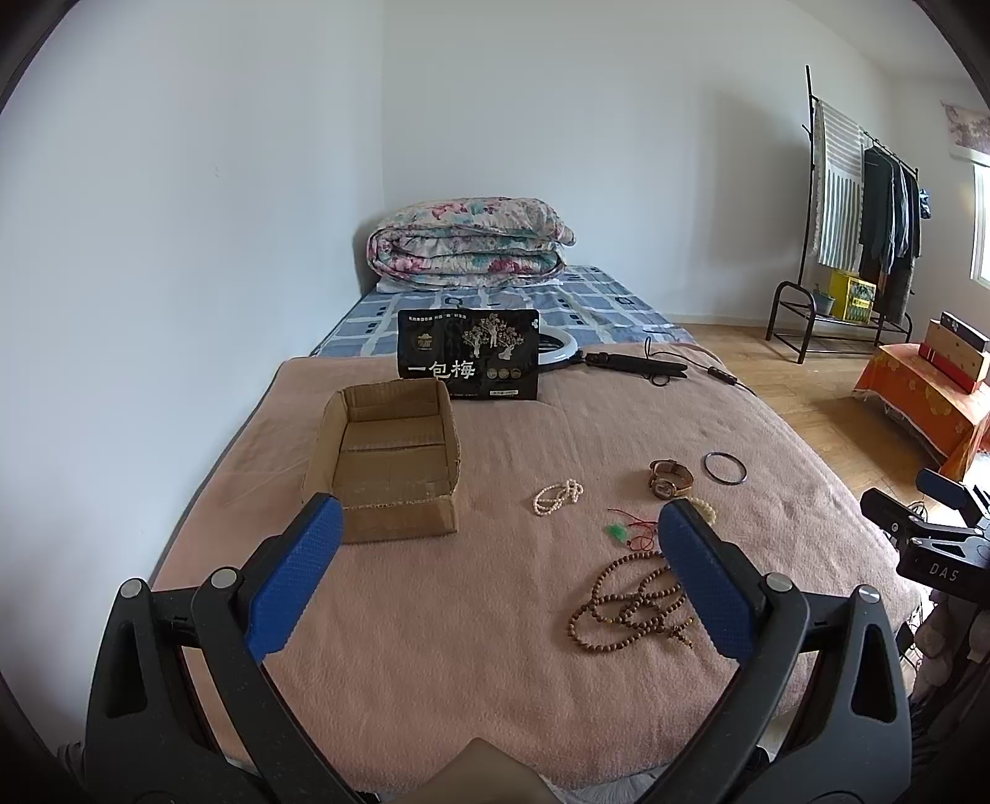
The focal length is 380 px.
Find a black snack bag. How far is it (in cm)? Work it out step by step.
Position in the image: (486, 353)
Endpoints: (397, 351), (537, 355)
Size in pixels = √((537 − 397)² + (355 − 351)²) = 140 px
Actual size ≈ 23.3 cm
Depth = focal length × actual size ÷ size in pixels = 380 × 23.3 ÷ 140 = 63.2 cm
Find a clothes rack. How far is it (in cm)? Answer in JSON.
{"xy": [799, 308], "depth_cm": 160.6}
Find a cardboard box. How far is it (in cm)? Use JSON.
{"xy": [387, 453], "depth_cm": 50.9}
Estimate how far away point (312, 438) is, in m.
0.54
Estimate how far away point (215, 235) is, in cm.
46.1
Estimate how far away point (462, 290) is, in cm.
132.4
